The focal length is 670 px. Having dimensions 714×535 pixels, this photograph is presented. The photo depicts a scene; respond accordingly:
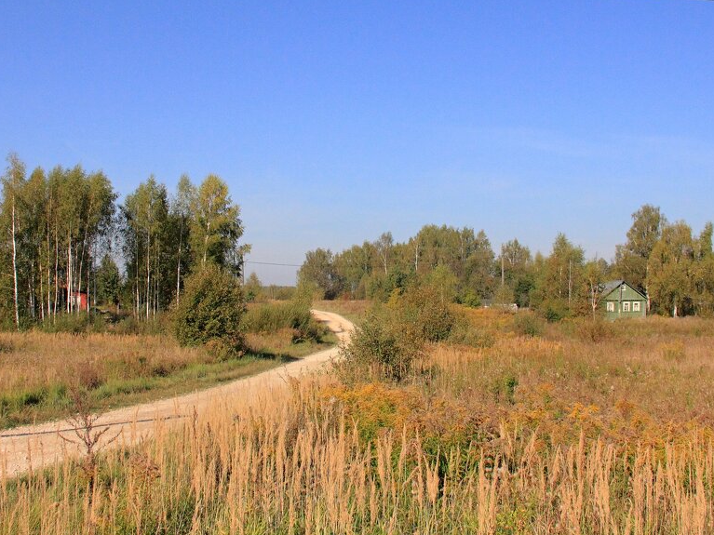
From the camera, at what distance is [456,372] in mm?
17008

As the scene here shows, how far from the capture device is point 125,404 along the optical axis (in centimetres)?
1486

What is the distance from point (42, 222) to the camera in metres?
44.2

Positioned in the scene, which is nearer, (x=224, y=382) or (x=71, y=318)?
(x=224, y=382)

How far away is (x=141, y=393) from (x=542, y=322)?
30.8m

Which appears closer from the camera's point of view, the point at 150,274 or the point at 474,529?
the point at 474,529

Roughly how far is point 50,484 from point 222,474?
259 cm

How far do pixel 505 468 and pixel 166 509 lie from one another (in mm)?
2737

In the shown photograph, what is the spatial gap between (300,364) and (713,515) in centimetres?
2054

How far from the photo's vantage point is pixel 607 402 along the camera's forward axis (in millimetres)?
12973

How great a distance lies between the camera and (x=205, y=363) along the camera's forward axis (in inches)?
924

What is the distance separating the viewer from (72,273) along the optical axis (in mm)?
45569

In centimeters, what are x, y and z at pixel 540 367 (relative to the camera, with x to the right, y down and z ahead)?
(528, 286, 1974)

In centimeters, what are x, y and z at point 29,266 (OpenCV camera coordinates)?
(-2181, -7, 4427)

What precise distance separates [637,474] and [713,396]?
1130 centimetres

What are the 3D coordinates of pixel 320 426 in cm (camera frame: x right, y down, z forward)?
(-44, 190, 818)

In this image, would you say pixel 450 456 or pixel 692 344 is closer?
pixel 450 456

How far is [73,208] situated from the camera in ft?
145

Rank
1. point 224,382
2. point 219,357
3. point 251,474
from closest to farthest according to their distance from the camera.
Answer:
point 251,474 → point 224,382 → point 219,357

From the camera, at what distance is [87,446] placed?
4.91 m

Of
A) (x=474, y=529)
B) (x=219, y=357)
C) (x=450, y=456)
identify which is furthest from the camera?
(x=219, y=357)

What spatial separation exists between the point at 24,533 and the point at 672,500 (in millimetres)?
5142

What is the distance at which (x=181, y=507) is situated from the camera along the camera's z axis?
542 centimetres
